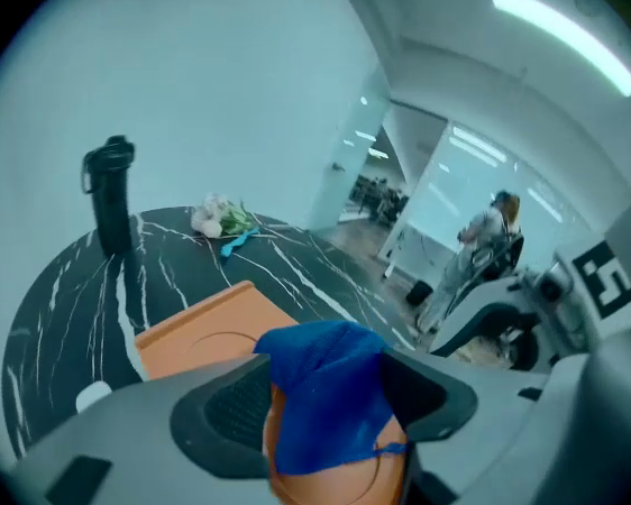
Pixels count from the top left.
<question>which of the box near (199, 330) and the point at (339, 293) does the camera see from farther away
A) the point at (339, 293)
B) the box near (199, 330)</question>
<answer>A</answer>
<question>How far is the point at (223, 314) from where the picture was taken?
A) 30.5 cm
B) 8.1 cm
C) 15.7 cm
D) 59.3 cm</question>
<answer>C</answer>
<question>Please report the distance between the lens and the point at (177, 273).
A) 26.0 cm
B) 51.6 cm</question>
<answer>A</answer>
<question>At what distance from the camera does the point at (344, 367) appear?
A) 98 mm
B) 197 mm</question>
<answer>A</answer>
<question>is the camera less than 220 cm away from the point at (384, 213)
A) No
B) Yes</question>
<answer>A</answer>
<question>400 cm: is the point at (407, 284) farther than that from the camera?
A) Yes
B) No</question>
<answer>B</answer>
